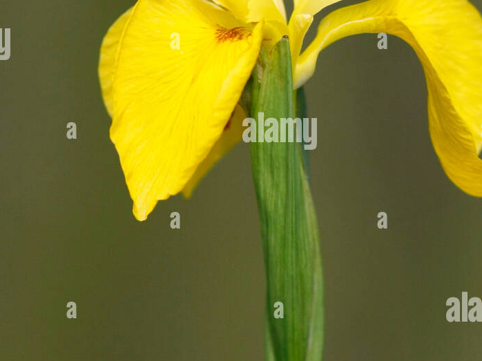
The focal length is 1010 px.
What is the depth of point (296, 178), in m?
0.211
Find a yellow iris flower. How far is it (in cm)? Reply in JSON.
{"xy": [243, 17], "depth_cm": 21.3}
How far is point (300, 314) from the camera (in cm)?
21.2
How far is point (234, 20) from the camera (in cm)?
21.8
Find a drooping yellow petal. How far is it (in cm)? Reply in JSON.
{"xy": [177, 90], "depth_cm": 20.6}
